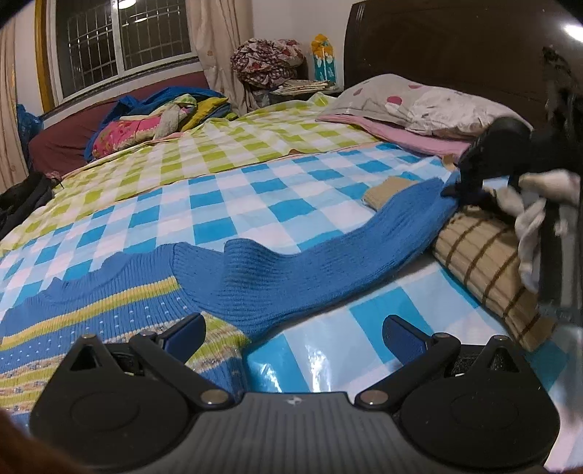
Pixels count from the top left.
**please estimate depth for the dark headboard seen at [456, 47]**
Roughly 606 mm.

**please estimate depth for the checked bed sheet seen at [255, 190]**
Roughly 446 mm.

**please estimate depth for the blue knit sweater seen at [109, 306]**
Roughly 225 mm.

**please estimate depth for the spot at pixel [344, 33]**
Roughly 1212 mm.

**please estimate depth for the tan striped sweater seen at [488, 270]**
Roughly 190 mm.

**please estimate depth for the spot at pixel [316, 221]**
Roughly 334 mm.

